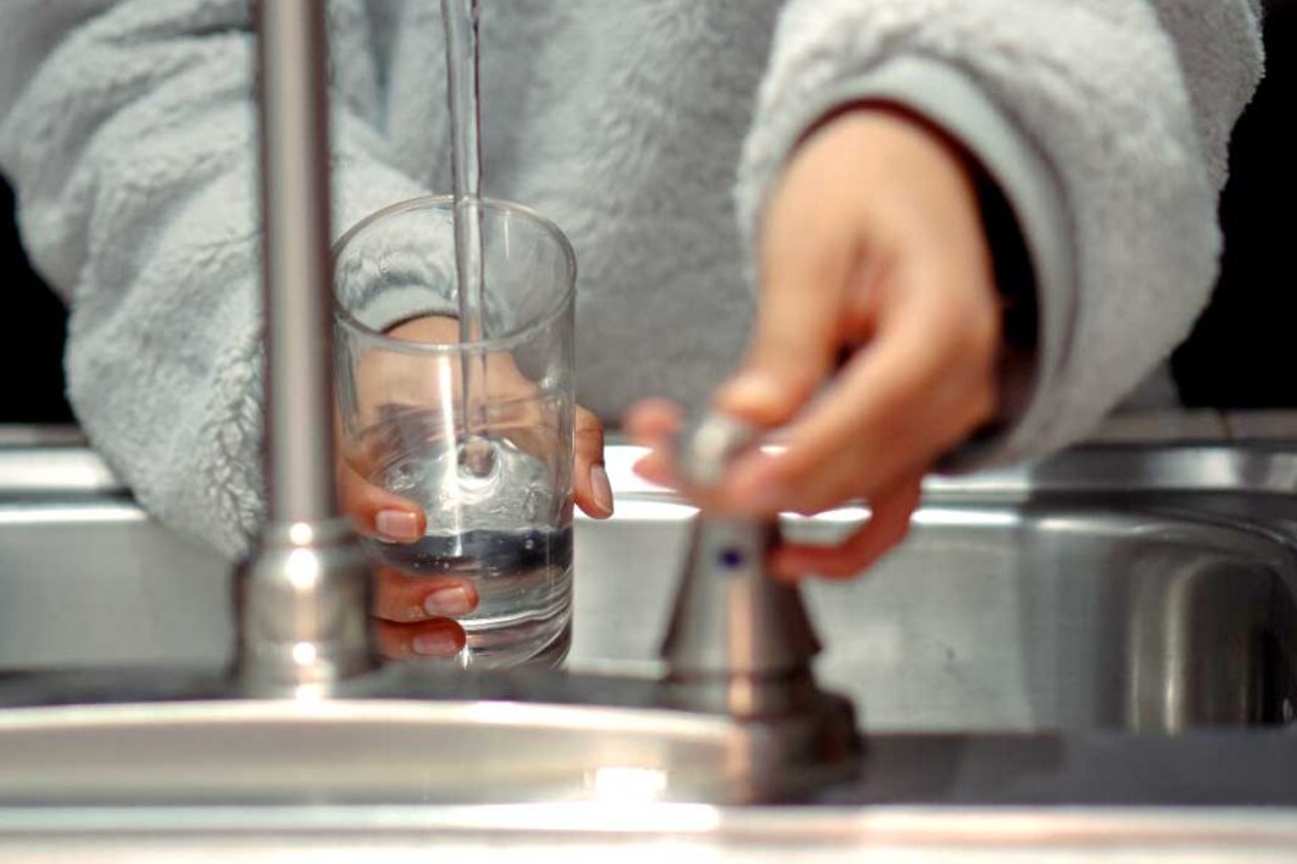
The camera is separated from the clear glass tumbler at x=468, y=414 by 34 in.
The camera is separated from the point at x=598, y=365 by 45 in.
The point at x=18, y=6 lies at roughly 44 in from the camera.
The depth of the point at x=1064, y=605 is 39 in.
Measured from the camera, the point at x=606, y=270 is 44 in away.
